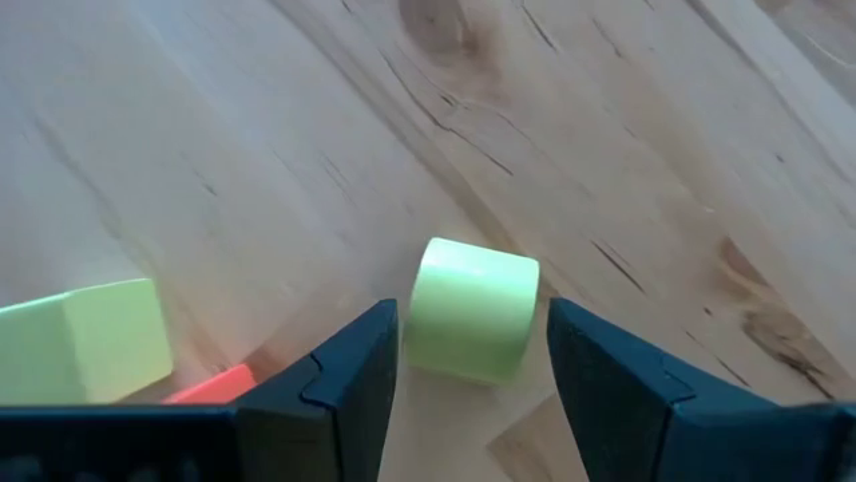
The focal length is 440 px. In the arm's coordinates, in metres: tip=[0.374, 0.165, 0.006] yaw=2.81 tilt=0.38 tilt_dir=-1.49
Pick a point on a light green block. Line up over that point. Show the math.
Light green block: pixel (468, 284)
Where the gripper would land: (478, 316)
Offset right in the image ≈ -0.002 m
Offset up in the image ≈ 0.009 m
Image right, in the arm's axes = (cos(yaw), sin(yaw)) = (cos(2.81), sin(2.81)) = (-0.946, 0.326)
Image up, in the arm's axes = (-sin(yaw), cos(yaw)) = (-0.326, -0.946)
Move = offset right * image right + offset up * image up = -0.002 * (-0.946, 0.326) + 0.009 * (-0.326, -0.946) = (-0.001, -0.009) m
Goal = tip + move = (0.374, 0.165) + (-0.001, -0.009) = (0.373, 0.156) m
Length of the move = sqrt((-0.001)^2 + (-0.009)^2) = 0.009 m
Lined up to begin with (within 0.02 m)? 0.009 < 0.02, so yes
